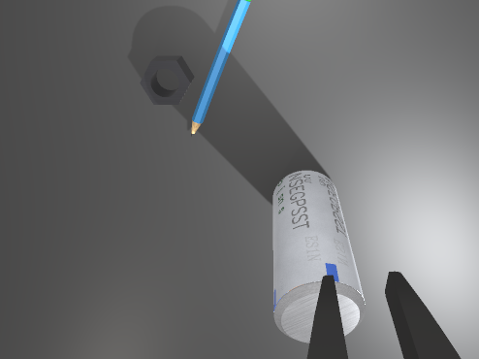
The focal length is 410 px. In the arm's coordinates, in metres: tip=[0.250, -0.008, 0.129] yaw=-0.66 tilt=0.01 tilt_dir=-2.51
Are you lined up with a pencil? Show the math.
Pencil: pixel (222, 54)
Where the gripper would land: (311, 101)
Error right in the picture ≈ -0.062 m
Error up in the picture ≈ 0.038 m
Picture right, in the arm's axes = (cos(yaw), sin(yaw)) = (cos(-0.66), sin(-0.66)) = (0.790, -0.613)
Picture up, in the arm's axes = (-sin(yaw), cos(yaw)) = (0.613, 0.790)
Move = error right × picture right + error up × picture up = -0.062 × (0.790, -0.613) + 0.038 × (0.613, 0.790) = (-0.026, 0.068) m
New position = tip + move = (0.250, -0.008) + (-0.026, 0.068) = (0.224, 0.060) m
Distance to move = √((-0.026)² + 0.068²) = 0.073 m
Lined up (within 0.02 m)? 0.073 ≥ 0.02, so no
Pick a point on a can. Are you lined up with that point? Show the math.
Can: pixel (311, 254)
Where the gripper would land: (311, 101)
Error right in the picture ≈ -0.007 m
Error up in the picture ≈ -0.056 m
Picture right, in the arm's axes = (cos(yaw), sin(yaw)) = (cos(-0.66), sin(-0.66)) = (0.790, -0.613)
Picture up, in the arm's axes = (-sin(yaw), cos(yaw)) = (0.613, 0.790)
Move = error right × picture right + error up × picture up = -0.007 × (0.790, -0.613) + (-0.056) × (0.613, 0.790) = (-0.040, -0.040) m
New position = tip + move = (0.250, -0.008) + (-0.040, -0.040) = (0.210, -0.048) m
Distance to move = √((-0.040)² + (-0.040)²) = 0.057 m
Lined up (within 0.02 m)? 0.057 ≥ 0.02, so no
